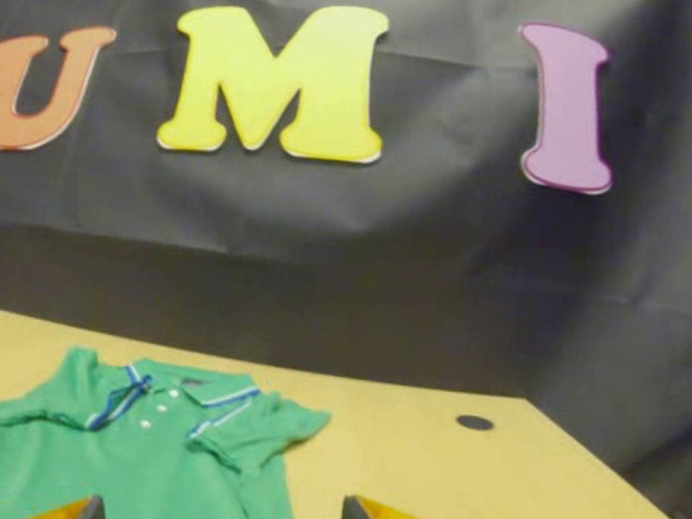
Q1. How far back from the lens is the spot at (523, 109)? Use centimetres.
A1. 67.3 cm

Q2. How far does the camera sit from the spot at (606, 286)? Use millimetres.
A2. 676 mm

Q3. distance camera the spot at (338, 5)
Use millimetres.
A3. 723 mm

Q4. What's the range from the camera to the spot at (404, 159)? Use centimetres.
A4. 69.4 cm

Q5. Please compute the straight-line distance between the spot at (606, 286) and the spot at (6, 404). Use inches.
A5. 32.1 in

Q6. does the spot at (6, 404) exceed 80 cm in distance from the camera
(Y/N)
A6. N

